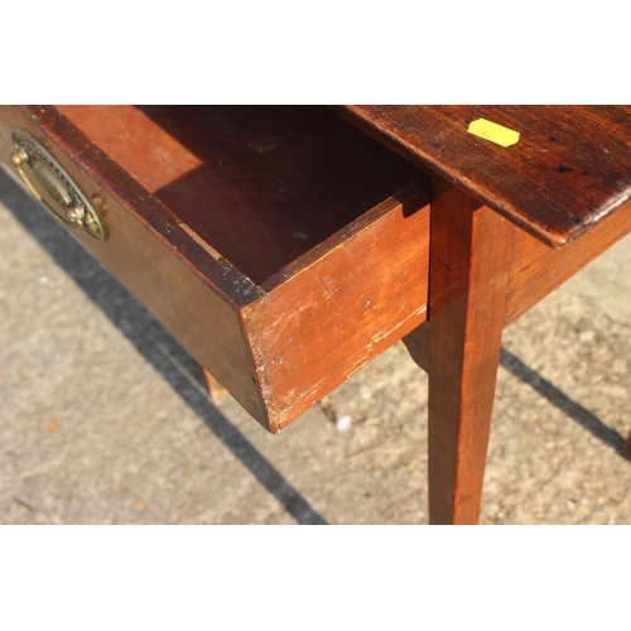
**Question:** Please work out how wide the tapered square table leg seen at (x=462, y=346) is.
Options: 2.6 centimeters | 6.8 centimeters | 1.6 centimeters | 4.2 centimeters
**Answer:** 4.2 centimeters

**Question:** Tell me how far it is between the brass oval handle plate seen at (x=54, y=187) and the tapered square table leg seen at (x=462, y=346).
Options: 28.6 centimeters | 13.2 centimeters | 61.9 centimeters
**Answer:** 28.6 centimeters

